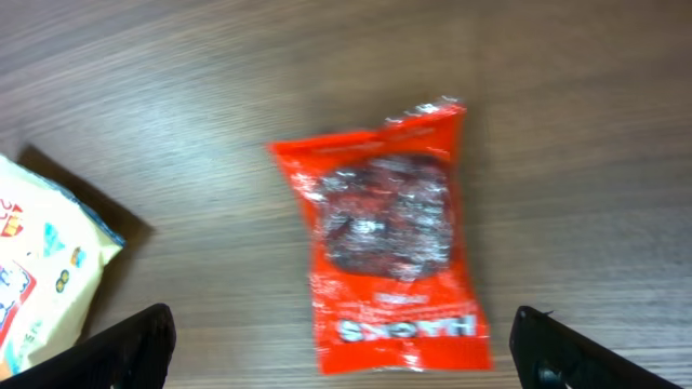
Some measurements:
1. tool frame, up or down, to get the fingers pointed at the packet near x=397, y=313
Down.
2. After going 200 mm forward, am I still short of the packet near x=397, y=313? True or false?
False.
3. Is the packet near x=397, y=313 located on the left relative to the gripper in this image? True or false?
False.
